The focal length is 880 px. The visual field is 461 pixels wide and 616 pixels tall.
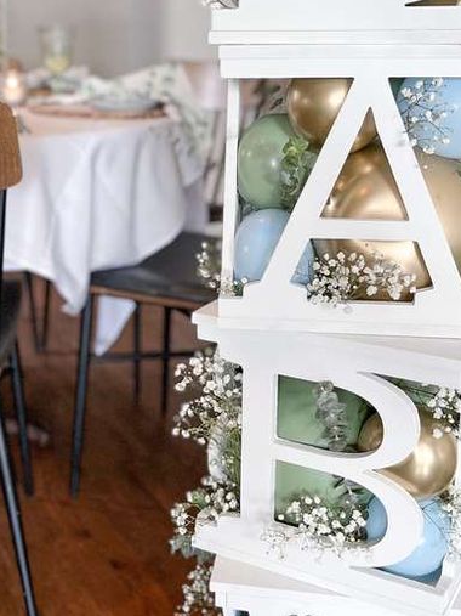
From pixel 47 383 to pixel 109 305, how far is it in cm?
53

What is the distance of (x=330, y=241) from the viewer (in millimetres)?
990

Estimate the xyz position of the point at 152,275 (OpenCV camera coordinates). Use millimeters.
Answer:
(-157, -66, 1768)

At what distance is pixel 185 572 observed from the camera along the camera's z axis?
1.62 meters

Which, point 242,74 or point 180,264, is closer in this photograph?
point 242,74

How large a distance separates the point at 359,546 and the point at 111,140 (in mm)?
893

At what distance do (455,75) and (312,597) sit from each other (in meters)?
0.61

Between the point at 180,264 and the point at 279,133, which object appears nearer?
the point at 279,133

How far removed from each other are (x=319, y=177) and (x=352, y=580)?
0.47 m

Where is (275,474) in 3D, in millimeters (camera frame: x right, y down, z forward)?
(53, 198, 1083)

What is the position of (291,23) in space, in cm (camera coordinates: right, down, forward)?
(6, -30, 92)

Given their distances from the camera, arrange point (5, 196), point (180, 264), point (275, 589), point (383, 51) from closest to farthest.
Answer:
point (383, 51), point (275, 589), point (5, 196), point (180, 264)

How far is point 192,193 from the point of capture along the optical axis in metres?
2.10

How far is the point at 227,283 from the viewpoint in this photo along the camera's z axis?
1041mm

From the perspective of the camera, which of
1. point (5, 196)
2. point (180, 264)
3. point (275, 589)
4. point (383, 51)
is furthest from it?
point (180, 264)

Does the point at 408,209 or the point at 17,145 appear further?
the point at 17,145

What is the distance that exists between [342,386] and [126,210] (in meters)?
0.82

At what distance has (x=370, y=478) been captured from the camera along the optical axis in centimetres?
102

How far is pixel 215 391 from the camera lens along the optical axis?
3.62 ft

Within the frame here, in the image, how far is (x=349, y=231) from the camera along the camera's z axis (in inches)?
37.8

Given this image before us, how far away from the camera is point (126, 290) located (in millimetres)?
1739

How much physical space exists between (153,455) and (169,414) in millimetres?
218

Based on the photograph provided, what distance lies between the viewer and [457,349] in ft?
3.18
